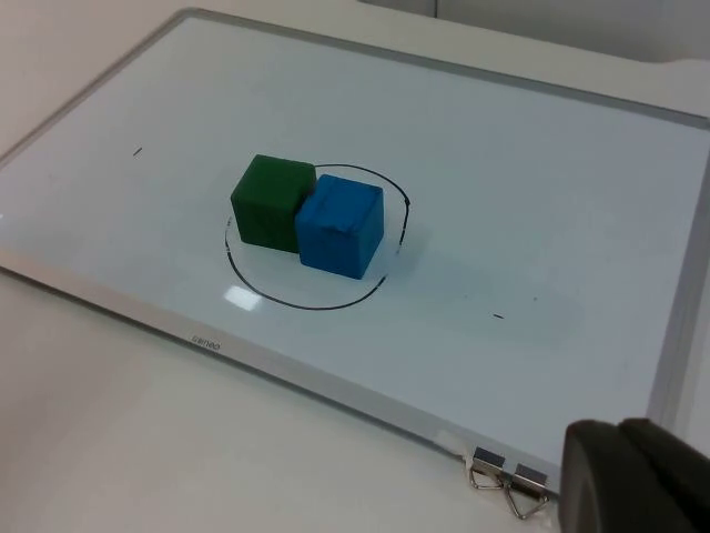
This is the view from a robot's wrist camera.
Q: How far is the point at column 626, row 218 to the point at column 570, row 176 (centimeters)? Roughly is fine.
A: 6 cm
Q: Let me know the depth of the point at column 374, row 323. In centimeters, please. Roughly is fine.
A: 47 cm
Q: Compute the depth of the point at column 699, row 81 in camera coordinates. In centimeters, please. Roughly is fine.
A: 64 cm
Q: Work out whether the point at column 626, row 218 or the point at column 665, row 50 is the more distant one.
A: the point at column 665, row 50
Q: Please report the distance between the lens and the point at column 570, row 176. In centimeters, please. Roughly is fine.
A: 55 cm
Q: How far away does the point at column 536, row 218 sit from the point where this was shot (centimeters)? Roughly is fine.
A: 52 cm
